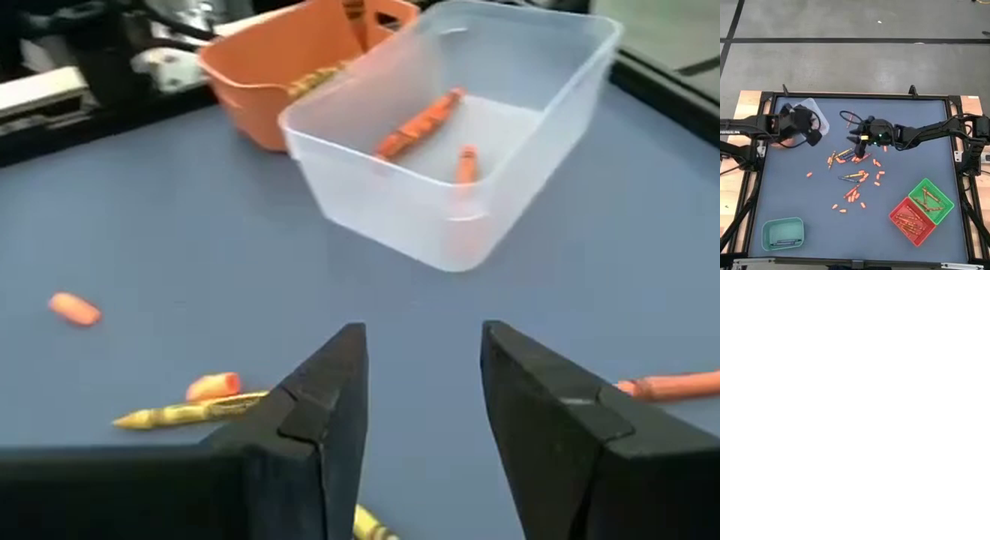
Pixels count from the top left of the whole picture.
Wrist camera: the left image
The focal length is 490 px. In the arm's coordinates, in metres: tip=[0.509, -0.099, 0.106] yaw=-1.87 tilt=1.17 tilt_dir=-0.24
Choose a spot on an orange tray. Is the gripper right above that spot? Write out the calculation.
Orange tray: at (291, 62)
Where the gripper would land: (442, 518)
Offset right in the image ≈ -0.092 m
Offset up in the image ≈ 0.352 m
Image right, in the arm's axes = (cos(yaw), sin(yaw)) = (cos(-1.87), sin(-1.87)) = (-0.295, -0.956)
Image up, in the arm's axes = (-sin(yaw), cos(yaw)) = (0.956, -0.295)
Move = offset right · image right + offset up · image up = -0.092 · (-0.295, -0.956) + 0.352 · (0.956, -0.295) = (0.364, -0.016) m
Target = tip + move = (0.509, -0.099) + (0.364, -0.016) = (0.873, -0.115) m
Length of the move = √(0.364² + (-0.016)²) = 0.364 m
Lined up (within 0.02 m)? 0.364 ≥ 0.02, so no
